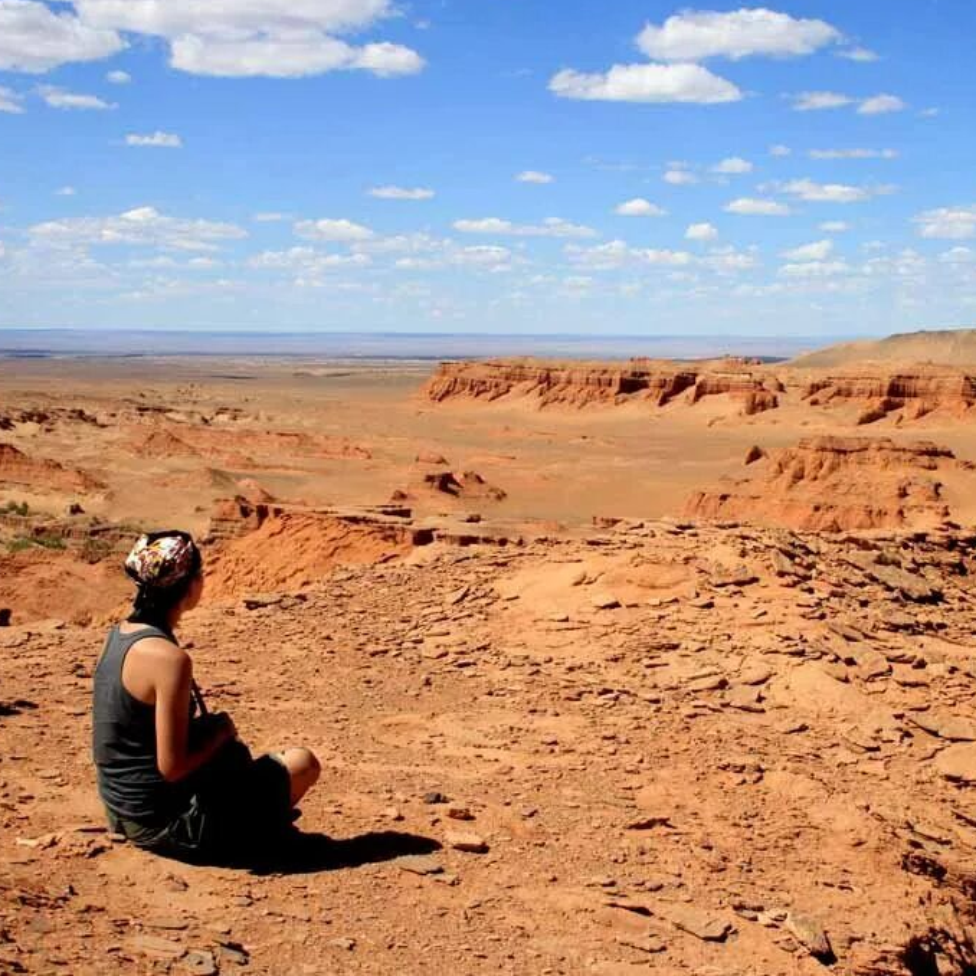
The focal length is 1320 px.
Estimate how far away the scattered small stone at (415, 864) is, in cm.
577.0
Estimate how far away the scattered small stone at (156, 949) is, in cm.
442.6
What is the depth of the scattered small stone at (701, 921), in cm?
563.7
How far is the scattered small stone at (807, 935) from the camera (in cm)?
560.5
